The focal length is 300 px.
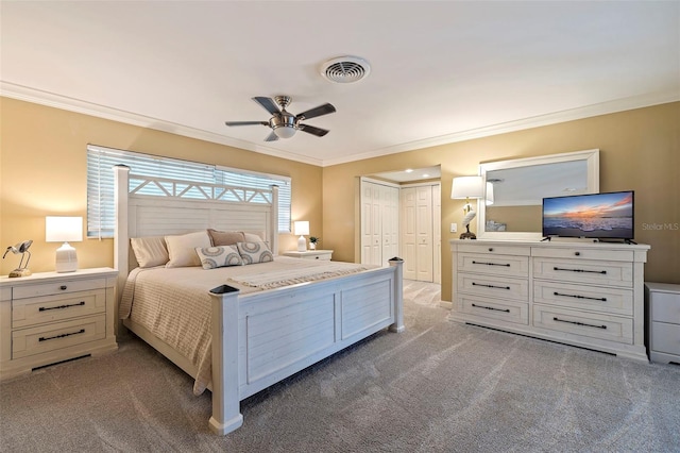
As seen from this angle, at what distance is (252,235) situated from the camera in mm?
3965

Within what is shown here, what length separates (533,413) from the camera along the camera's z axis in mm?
1858

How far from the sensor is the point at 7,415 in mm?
1832

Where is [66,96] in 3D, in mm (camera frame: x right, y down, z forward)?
(-2627, -1250, 2836)

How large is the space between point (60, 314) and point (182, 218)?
148 cm

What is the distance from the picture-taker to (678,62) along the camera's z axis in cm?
228

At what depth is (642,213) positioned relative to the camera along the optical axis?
2922mm

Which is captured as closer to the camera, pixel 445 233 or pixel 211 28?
pixel 211 28

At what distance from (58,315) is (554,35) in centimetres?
435

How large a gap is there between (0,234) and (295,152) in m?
3.56

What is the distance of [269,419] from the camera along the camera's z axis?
1798mm

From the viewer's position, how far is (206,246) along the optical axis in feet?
11.3

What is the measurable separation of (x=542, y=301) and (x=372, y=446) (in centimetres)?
244

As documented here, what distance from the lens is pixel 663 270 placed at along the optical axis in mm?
2832

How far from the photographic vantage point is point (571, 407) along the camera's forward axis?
1.91 m

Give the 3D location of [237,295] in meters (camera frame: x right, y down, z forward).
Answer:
(-0.61, 0.41, 1.75)

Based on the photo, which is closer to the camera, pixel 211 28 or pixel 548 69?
pixel 211 28

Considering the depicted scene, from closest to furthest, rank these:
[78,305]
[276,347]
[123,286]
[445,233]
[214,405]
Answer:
[214,405]
[276,347]
[78,305]
[123,286]
[445,233]

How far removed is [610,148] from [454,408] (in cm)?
311

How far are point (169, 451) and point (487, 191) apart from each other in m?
3.95

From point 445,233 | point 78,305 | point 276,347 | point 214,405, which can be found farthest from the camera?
point 445,233

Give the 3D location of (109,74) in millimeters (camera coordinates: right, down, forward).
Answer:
(-1903, -1253, 2443)
